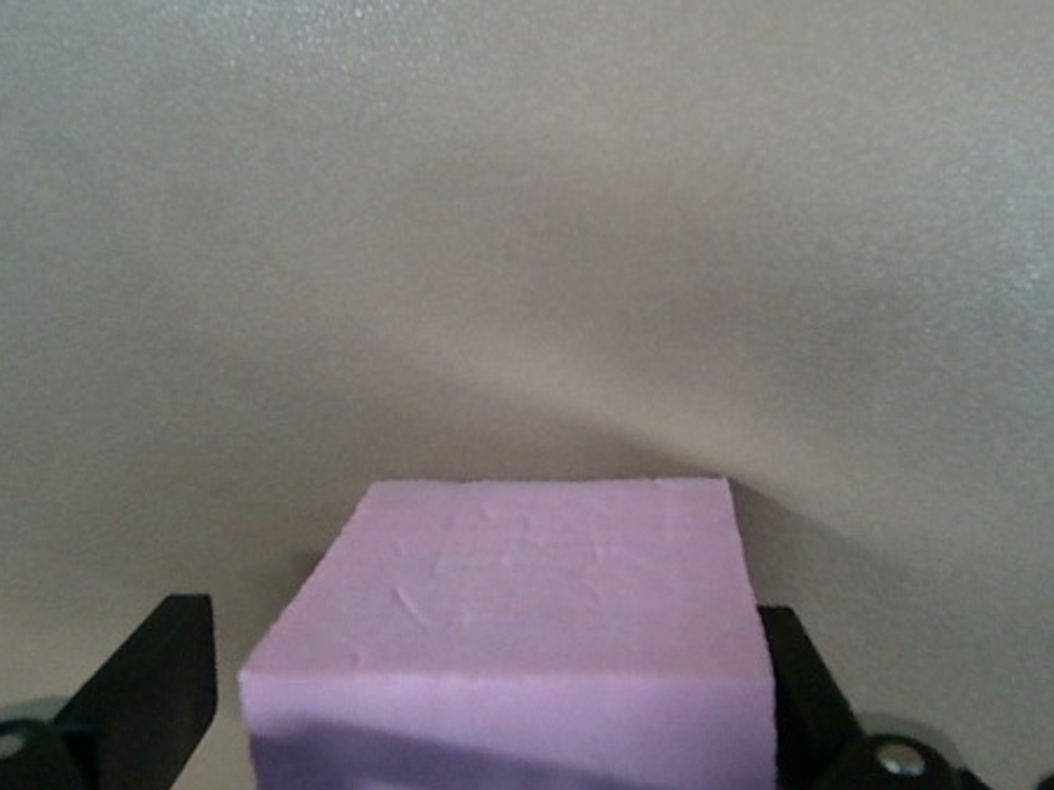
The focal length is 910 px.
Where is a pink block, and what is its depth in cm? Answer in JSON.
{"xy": [512, 669], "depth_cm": 10.2}
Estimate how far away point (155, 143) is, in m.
0.157
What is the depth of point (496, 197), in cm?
15.3
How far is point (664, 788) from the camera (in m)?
0.103
